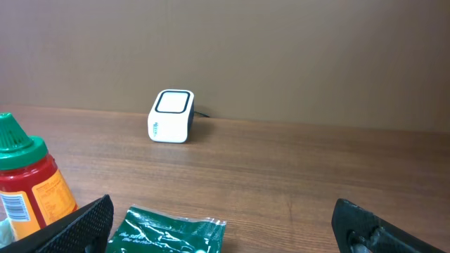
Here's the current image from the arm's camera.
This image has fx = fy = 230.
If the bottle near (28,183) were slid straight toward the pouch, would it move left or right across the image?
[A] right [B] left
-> A
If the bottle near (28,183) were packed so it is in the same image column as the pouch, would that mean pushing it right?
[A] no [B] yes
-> B
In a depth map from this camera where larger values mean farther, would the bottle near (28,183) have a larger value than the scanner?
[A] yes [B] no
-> B
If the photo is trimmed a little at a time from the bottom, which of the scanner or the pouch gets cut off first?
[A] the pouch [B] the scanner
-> A
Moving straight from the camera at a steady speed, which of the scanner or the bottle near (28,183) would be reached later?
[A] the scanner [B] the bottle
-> A
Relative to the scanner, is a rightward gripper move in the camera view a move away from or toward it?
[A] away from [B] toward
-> A
